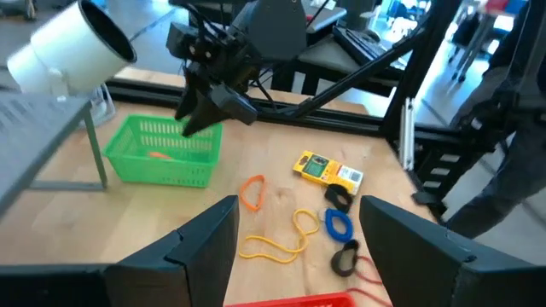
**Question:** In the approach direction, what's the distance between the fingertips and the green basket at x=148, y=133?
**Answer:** about 34.9 cm

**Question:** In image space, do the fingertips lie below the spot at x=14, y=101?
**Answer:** yes

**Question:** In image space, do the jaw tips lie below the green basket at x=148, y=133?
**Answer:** yes

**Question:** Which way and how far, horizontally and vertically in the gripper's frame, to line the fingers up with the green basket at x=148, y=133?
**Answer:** left by 22.3 cm, then down by 6.6 cm

